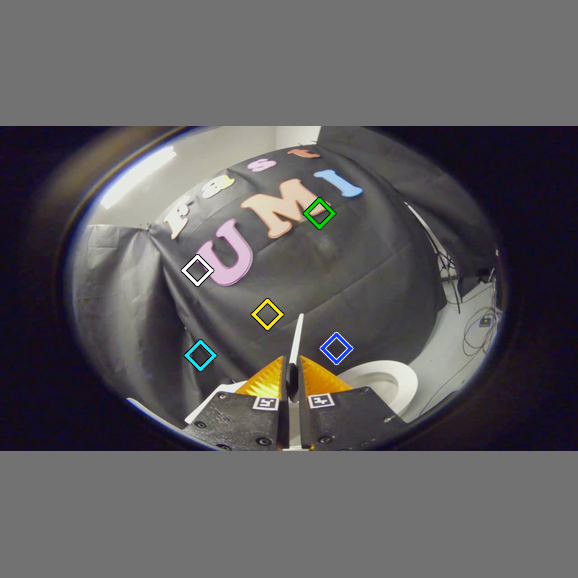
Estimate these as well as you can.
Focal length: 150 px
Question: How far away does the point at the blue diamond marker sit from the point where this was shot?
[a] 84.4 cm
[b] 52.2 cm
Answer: b

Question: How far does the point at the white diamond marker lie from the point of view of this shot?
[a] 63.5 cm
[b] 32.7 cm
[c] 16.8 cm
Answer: a

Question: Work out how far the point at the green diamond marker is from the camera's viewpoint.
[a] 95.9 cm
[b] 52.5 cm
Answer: b

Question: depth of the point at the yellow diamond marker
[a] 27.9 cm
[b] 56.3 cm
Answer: b

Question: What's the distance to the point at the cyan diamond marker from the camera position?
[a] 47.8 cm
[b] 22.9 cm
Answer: a

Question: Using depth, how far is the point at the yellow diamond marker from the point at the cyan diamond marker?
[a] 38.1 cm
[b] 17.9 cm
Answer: a

